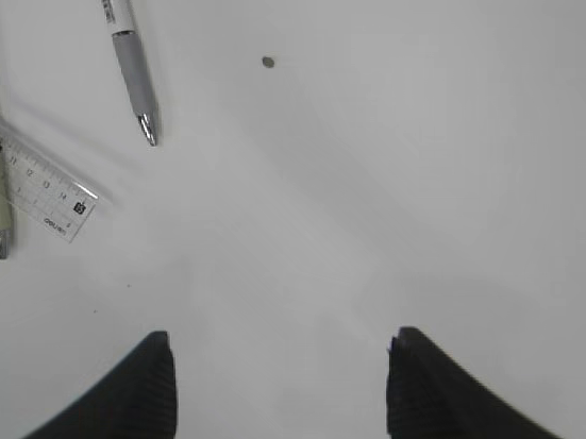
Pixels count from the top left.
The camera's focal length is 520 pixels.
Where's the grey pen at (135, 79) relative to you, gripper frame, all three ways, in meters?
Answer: Left: 0.068 meters, up: 0.036 meters, forward: 0.170 meters
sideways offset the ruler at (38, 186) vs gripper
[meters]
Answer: Left: 0.117 meters
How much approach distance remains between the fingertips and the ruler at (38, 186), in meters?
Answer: Around 0.151 meters
